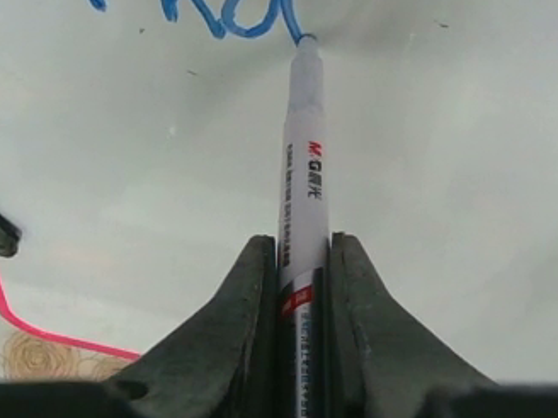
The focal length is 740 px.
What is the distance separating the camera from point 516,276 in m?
0.258

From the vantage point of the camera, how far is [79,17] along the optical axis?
0.195 m

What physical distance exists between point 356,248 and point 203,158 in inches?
4.21

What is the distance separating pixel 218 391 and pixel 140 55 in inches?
5.66

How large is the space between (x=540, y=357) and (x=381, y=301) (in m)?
0.217

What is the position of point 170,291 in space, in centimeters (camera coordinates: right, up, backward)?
(-4.4, -3.4, -30.9)

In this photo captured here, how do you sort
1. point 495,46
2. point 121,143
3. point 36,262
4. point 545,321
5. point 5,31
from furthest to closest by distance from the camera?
point 36,262, point 545,321, point 121,143, point 5,31, point 495,46

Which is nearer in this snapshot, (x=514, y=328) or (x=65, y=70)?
(x=65, y=70)

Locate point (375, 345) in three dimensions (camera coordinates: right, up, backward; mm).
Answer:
(12, -17, -91)

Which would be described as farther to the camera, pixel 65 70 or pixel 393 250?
pixel 393 250

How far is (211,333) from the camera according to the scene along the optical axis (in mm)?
95

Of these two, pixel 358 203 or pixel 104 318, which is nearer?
pixel 358 203

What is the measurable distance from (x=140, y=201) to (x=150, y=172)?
1.8 centimetres

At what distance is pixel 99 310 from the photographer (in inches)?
13.19

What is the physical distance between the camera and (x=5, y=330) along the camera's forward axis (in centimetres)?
39.9

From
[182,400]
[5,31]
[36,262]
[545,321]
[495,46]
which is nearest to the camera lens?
[182,400]

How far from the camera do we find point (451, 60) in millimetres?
183

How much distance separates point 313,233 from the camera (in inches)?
4.97

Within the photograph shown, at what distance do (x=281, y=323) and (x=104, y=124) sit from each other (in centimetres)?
13.5

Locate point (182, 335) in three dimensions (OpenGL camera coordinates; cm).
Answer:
(-1.2, -1.6, -9.6)

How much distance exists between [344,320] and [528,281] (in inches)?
6.94

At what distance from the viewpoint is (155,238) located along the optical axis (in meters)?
0.278

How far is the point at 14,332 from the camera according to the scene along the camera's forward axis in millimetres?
399
